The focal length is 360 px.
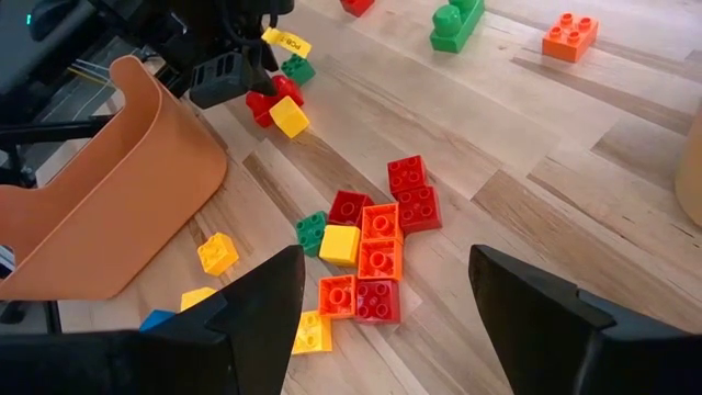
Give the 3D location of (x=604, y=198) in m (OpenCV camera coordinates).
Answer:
(0.184, 0.000, 0.263)

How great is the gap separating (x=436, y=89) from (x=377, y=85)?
7.0 cm

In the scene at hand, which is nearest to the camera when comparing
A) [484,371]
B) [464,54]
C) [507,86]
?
[484,371]

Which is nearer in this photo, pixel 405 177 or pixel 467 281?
pixel 467 281

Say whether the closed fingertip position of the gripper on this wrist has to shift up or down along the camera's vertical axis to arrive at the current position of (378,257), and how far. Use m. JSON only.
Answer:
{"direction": "down", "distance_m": 0.031}

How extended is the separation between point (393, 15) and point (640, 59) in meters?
0.265

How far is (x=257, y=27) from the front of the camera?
34.1 cm

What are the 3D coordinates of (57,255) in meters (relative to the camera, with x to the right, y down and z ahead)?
(-0.292, 0.056, 0.342)

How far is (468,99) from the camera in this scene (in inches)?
13.65

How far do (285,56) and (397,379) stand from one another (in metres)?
0.426

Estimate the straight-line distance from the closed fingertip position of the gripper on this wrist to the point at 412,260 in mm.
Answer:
200

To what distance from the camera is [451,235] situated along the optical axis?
29.9cm

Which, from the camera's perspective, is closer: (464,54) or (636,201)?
(636,201)

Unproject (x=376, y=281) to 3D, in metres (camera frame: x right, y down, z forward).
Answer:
(0.015, 0.068, 0.289)

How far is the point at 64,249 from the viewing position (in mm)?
343

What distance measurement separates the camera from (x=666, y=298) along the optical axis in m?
0.225

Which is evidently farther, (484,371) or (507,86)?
(507,86)

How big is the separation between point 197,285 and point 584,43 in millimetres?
445

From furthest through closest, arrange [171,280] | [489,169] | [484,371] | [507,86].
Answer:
[171,280] → [507,86] → [489,169] → [484,371]

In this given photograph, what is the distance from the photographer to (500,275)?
8.7 centimetres

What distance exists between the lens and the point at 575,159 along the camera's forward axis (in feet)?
0.928

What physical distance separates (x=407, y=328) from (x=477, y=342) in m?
0.054

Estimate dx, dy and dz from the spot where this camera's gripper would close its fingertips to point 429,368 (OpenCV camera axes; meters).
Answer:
(0.043, 0.108, 0.154)

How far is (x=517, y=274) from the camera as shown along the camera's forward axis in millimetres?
82

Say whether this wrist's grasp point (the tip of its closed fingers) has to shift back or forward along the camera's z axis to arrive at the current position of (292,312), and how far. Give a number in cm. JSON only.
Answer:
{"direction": "back", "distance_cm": 1.8}

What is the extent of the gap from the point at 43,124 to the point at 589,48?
660 mm

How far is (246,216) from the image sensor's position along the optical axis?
0.402m
